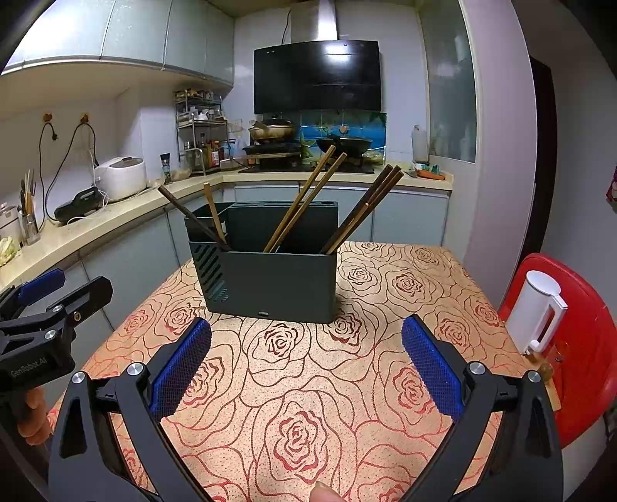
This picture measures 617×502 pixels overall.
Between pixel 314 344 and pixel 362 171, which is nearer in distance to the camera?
pixel 314 344

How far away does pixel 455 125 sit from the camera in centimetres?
85.7

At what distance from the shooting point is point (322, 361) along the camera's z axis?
0.277 metres

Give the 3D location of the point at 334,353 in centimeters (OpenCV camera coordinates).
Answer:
(3.7, 13.0, 28.7)

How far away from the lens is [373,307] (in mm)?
371

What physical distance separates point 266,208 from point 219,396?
24.9 centimetres

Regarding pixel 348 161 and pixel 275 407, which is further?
pixel 348 161

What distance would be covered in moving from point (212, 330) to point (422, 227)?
107.4 cm

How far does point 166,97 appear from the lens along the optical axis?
3.409ft

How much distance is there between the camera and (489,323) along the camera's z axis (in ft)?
0.976

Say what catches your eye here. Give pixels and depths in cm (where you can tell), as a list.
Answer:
- white jug (536, 309)
- dark green utensil holder (270, 282): 31.9 cm
- red chair (586, 348)

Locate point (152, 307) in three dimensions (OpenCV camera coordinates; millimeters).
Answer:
(-287, 101, 367)

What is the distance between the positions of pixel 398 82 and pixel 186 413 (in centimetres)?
184.1

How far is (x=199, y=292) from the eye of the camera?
0.417 meters

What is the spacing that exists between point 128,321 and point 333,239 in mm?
381

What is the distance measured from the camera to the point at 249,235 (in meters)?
0.339

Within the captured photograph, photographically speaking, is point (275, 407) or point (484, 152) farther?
point (484, 152)

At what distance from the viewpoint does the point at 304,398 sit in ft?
0.750
